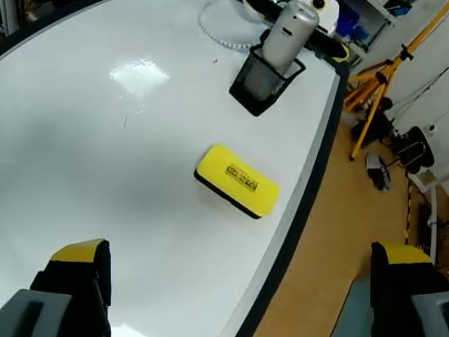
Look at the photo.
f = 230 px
Question: Can you tell how far the eraser at (237,180) is from the camera? Tell me briefly.
Answer: That's 0.294 m.

Question: Length of the eraser at (237,180) (longest side)? Tell me briefly.
Answer: My estimate is 0.111 m.

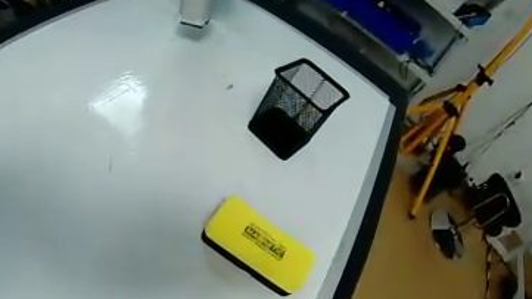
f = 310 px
Question: Can you tell how far the cup at (296,106) is from the camera? Tell me briefly.
Answer: That's 0.344 m.

